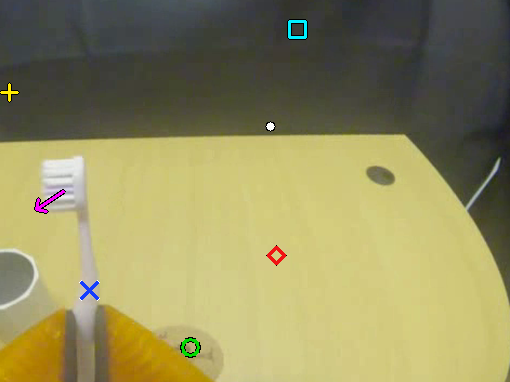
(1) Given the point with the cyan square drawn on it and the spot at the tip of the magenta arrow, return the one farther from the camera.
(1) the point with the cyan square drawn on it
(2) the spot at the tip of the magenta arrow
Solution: (1)
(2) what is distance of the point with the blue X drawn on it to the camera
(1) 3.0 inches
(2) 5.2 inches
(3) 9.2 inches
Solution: (2)
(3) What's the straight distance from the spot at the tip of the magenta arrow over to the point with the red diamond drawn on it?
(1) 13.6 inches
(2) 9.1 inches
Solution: (1)
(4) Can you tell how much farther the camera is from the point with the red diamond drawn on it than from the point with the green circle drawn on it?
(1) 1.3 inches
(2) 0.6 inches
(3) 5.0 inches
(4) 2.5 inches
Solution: (3)
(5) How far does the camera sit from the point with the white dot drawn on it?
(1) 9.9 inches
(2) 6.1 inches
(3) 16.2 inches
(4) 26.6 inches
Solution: (4)
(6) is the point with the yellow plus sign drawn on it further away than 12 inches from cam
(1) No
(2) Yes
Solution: (2)
